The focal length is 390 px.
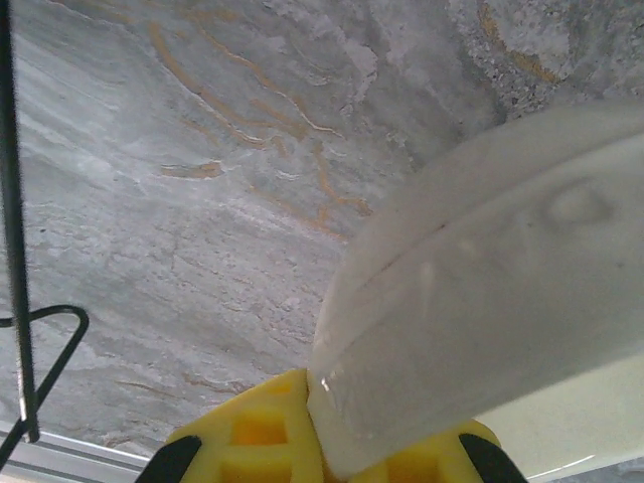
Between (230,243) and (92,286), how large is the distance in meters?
0.073

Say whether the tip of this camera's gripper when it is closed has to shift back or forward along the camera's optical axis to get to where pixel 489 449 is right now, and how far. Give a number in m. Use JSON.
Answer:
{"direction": "back", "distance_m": 0.035}

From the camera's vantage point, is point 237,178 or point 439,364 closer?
point 439,364

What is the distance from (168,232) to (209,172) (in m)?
0.034

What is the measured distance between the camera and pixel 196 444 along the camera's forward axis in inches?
2.39

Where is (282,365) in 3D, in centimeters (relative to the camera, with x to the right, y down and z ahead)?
(-2.1, 6.2, 19.7)

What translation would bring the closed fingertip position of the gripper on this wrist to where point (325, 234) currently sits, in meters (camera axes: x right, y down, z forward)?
(0.000, -0.038, 0.067)

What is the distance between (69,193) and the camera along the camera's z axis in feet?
0.519

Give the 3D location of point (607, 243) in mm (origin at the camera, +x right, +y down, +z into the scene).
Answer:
(36, 0, 49)

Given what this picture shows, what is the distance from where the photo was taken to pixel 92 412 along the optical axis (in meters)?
0.224

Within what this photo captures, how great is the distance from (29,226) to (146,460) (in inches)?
6.45

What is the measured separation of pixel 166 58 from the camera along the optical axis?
0.432ft

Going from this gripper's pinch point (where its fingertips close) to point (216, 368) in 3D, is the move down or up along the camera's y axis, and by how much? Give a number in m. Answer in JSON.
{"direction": "down", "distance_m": 0.030}

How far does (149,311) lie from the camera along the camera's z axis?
185 mm

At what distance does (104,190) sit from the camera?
0.157m

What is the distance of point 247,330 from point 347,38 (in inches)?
5.18

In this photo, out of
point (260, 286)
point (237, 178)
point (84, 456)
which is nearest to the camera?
point (237, 178)

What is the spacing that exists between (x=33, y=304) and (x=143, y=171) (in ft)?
0.319

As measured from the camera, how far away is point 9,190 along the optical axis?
156 mm

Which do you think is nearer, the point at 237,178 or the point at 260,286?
the point at 237,178

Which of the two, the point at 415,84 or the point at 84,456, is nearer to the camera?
the point at 415,84

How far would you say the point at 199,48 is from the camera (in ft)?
0.425

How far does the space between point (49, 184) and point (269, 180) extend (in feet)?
0.295

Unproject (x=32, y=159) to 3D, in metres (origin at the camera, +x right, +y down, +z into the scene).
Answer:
(-0.114, -0.032, 0.152)

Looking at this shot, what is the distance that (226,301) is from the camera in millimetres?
179

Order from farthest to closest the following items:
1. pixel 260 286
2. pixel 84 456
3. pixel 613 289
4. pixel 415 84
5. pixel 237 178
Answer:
pixel 84 456 > pixel 260 286 > pixel 237 178 > pixel 415 84 > pixel 613 289

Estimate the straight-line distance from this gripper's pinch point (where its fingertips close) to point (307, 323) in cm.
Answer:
9.0
